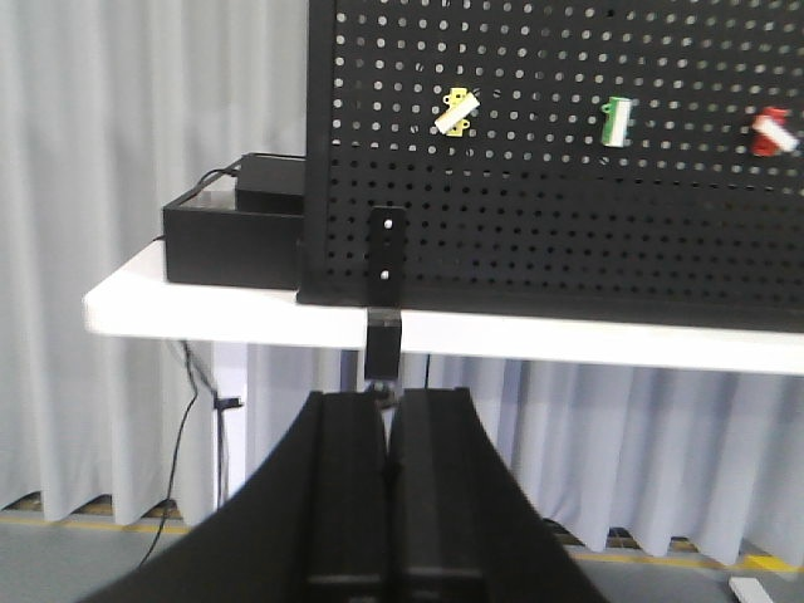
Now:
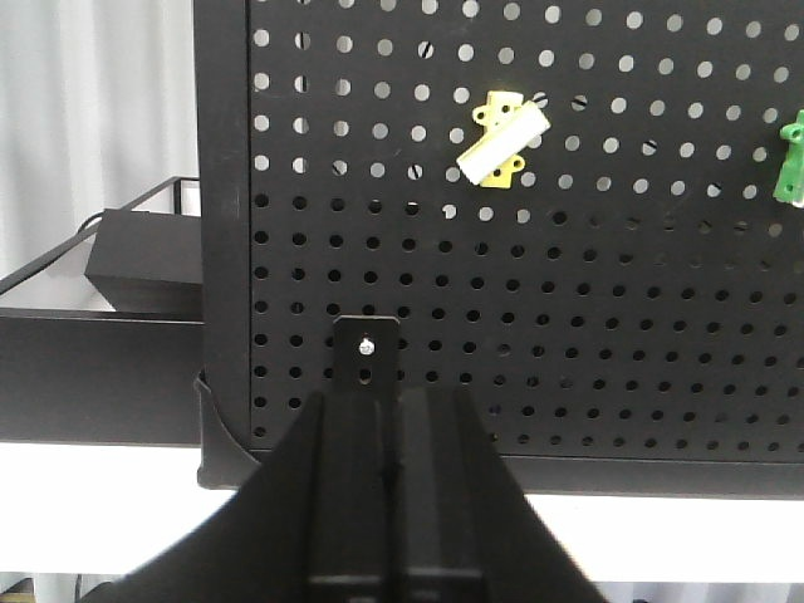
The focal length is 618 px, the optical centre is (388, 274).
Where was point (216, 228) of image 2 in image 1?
[313, 157]
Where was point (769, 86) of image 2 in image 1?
[593, 84]
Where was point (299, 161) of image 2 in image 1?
[356, 123]
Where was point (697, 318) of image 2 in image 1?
[565, 210]
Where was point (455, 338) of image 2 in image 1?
[435, 220]
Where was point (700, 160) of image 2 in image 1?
[560, 123]
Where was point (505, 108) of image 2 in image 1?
[458, 95]
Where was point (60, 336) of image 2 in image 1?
[221, 222]
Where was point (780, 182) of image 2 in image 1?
[603, 134]
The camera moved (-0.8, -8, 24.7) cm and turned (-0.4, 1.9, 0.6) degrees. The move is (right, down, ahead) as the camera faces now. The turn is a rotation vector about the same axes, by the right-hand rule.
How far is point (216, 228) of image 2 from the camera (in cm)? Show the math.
In image 1: (313, 157)
Lens distortion: small
Without the rotation = (313, 157) rotated by (0.4, -1.9, -0.6) degrees = (291, 153)
Shift in x = 291 - 216 = 75 px
Pixels from centre = 291 - 388 = -97 px
Depth = (focal length * move right - pixels from centre * move ahead) / shift = (618 * (-0.8) - (-97) * 24.7) / 75 = (-494.4 - (-2395.9)) / 75 = 1901.5 / 75 = 25.4 cm
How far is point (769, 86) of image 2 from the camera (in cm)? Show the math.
In image 1: (593, 84)
Lens distortion: small
Without the rotation = (593, 84) rotated by (0.4, -1.9, -0.6) degrees = (569, 79)
Shift in x = 569 - 769 = -200 px
Pixels from centre = 569 - 388 = 181 px
Depth = (focal length * move right - pixels from centre * move ahead) / shift = (618 * (-0.8) - 181 * 24.7) / (-200) = (-494.4 - 4470.7) / (-200) = -4965.1 / (-200) = 24.8 cm
